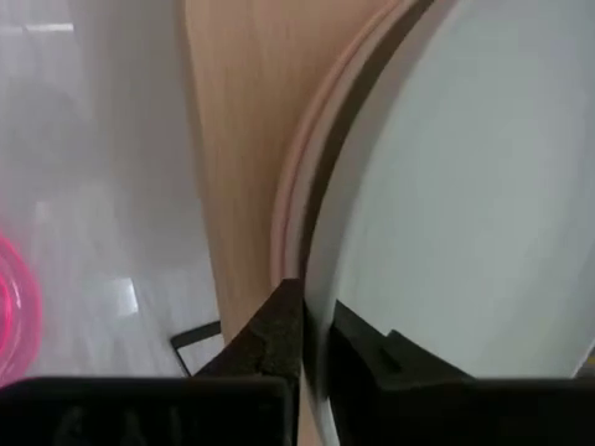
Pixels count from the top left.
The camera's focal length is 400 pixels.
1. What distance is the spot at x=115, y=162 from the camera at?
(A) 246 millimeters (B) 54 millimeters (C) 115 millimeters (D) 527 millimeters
A
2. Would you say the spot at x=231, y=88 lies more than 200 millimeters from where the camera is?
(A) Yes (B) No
B
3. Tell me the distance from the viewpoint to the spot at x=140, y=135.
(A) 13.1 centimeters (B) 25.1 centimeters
B
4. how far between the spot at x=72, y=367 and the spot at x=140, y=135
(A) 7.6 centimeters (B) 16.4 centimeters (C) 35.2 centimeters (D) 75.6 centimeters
B
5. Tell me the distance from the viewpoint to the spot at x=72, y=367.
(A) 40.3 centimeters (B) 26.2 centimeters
B
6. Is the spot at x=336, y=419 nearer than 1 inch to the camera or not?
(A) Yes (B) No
B
